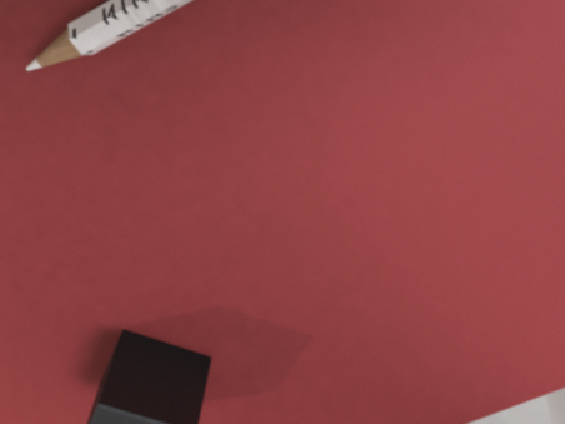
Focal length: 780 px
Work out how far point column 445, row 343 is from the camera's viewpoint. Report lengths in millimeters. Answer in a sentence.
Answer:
It's 272 mm away.
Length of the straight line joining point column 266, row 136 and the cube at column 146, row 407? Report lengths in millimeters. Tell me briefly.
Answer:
Best guess: 102 mm.
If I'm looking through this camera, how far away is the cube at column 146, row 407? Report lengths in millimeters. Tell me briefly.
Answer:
About 262 mm.
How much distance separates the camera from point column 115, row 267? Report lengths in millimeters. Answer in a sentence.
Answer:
I'd estimate 262 mm.
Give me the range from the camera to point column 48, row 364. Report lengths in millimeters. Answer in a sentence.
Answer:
The depth is 299 mm.
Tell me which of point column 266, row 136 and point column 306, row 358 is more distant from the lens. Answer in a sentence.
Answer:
Point column 306, row 358 is the farther one.
